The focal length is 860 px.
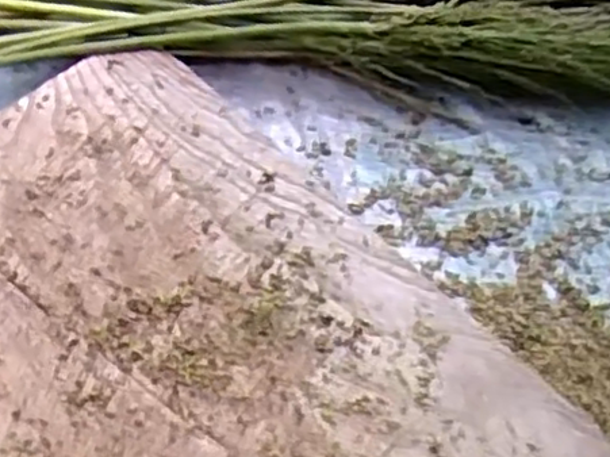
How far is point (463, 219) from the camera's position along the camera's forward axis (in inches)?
25.48

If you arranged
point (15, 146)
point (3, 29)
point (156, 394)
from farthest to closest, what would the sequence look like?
point (3, 29)
point (15, 146)
point (156, 394)

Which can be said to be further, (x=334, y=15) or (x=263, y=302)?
(x=334, y=15)

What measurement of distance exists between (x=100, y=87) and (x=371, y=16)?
209 millimetres

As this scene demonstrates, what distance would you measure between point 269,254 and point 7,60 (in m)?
0.264

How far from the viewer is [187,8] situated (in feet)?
2.124

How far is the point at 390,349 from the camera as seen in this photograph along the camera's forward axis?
53.9 centimetres

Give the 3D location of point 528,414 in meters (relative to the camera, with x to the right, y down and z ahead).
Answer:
(0.120, 0.102, 0.524)

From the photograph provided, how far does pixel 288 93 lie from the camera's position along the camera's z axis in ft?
2.246

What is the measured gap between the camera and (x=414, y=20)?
65.4cm

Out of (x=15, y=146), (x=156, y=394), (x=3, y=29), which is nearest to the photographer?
(x=156, y=394)

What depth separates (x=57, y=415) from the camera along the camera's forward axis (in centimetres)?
50.0

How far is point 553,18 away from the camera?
0.674 meters

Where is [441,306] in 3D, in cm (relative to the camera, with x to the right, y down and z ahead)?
(8.0, 4.6, 56.0)

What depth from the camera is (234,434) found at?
504mm

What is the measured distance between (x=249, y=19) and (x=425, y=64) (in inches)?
5.28

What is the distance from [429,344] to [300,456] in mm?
103

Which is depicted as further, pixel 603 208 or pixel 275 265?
pixel 603 208

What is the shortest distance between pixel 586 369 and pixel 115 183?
320 millimetres

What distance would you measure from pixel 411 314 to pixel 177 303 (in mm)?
142

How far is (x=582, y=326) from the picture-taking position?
0.605 meters

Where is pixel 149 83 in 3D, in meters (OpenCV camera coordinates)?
(-0.114, -0.106, 0.617)

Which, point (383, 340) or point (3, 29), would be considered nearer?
point (383, 340)
